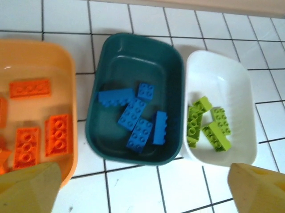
the teal tray at 133,49 horizontal side vs hand:
Left
the orange tray at 66,60 offset left or right of the jaws:
Left: 5.4 inches
forward gripper travel left to the teal tray at 133,49:
12.9 inches
the white tray at 223,71 sideways distance from gripper:
Right: 7.7 inches
fingers-to-teal tray at 133,49 vertical offset, tool frame:
Up: 0.7 inches
the orange tray at 66,60 vertical alignment error from the gripper axis, hand camera:
Up: 0.4 inches
